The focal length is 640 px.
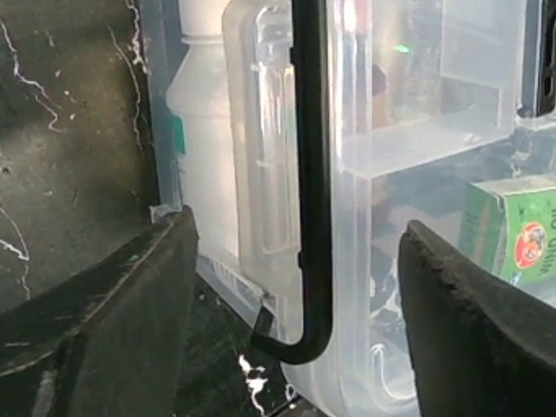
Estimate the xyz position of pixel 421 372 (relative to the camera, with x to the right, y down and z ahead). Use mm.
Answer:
(28, 32, 126)

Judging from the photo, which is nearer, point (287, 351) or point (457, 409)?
point (457, 409)

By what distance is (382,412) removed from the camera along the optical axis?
16.8 centimetres

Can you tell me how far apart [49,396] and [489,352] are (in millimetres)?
52

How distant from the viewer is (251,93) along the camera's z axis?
135 millimetres

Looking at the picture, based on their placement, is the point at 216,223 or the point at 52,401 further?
the point at 216,223

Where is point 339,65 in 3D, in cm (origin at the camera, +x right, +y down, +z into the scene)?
(1.3, -3.0, 13.3)

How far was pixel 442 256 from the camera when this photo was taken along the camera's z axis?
11.6cm

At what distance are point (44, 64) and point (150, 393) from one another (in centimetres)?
14.7

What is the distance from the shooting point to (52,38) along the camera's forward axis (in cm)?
22.2

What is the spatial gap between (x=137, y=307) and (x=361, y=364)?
7.4 cm

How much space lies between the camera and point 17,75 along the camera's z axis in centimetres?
21.9

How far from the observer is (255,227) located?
148 mm

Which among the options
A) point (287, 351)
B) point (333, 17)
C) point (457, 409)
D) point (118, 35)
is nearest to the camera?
point (457, 409)

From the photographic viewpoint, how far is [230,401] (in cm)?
32.1

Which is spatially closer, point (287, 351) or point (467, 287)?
point (467, 287)

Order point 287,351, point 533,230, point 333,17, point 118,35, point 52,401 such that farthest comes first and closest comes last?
1. point 118,35
2. point 533,230
3. point 287,351
4. point 333,17
5. point 52,401

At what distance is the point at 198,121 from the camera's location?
223 millimetres

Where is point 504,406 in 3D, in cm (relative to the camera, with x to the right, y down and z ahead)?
(2.6, 2.3, 7.5)

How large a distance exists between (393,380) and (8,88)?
15.8 centimetres

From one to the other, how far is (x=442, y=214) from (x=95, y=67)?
0.453 ft

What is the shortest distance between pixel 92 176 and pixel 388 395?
140 mm

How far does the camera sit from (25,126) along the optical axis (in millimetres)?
227
